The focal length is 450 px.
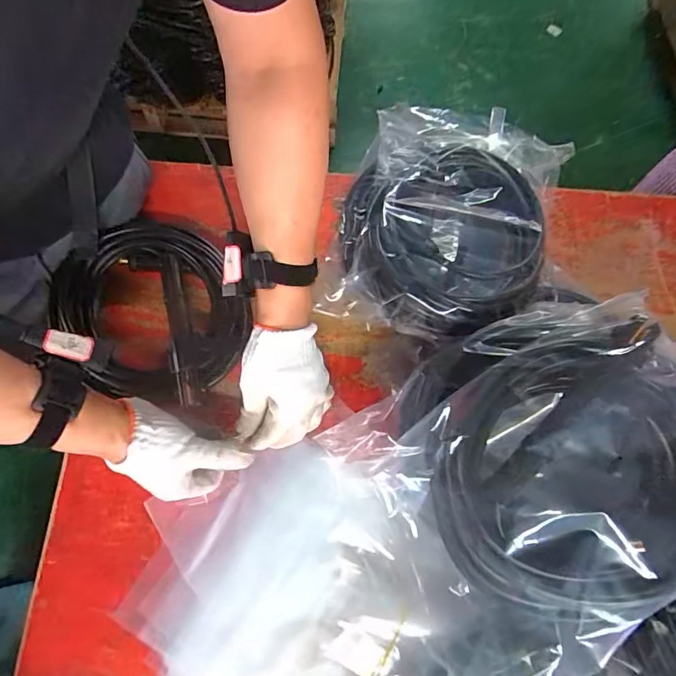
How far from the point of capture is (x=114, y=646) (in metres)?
0.471

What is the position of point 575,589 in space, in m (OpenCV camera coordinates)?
(0.187, 0.198, 0.350)

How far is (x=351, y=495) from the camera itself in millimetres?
527

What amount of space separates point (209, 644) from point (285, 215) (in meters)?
0.443

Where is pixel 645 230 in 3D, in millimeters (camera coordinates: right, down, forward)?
(452, -158, 658)

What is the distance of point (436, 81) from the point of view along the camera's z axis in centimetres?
178.0

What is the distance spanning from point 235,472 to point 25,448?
1.232 m

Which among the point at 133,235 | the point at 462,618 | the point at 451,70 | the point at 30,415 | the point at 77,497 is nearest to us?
the point at 30,415

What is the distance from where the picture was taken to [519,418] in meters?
0.443

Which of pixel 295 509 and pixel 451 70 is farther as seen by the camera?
pixel 451 70

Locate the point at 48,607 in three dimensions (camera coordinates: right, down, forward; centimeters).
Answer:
(-30.9, 28.7, 47.6)

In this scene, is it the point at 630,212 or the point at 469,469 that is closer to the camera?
the point at 469,469

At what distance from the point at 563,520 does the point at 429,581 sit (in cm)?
15.5

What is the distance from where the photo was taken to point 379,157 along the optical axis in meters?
0.593

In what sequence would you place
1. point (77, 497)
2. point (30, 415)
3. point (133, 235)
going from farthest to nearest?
point (133, 235) → point (77, 497) → point (30, 415)

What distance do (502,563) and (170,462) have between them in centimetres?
31.7

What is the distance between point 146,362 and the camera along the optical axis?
56.9cm

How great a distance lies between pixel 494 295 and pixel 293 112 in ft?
0.986

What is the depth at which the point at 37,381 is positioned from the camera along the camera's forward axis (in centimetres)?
36.9

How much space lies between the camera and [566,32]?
180.4 centimetres

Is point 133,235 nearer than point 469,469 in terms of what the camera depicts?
No

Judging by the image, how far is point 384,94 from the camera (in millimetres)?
1744

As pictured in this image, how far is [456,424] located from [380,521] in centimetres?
17.6
